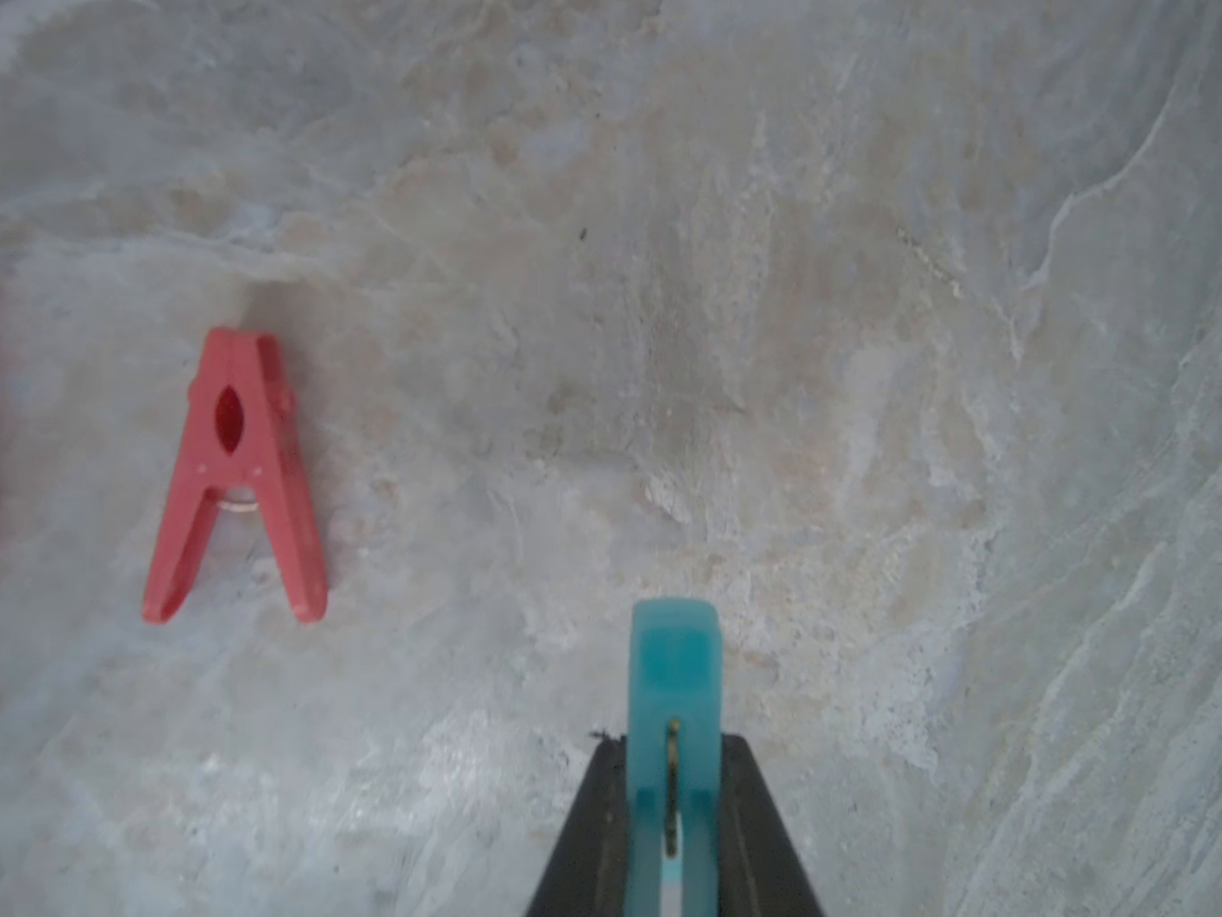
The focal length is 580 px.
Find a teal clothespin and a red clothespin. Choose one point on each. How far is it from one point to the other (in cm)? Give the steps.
Teal clothespin: at (673, 746), depth ≈ 7.8 cm
Red clothespin: at (241, 451), depth ≈ 11.1 cm
Gap in the image plane ≈ 9.0 cm
Depth gap = 11.1 - 7.8 = 3.3 cm
Distance = √(gap in the image plane² + depth gap²) = √(9.0² + 3.3²) = 9.6 cm
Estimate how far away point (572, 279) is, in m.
0.134
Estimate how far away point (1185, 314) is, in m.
0.185
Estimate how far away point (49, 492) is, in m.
0.114
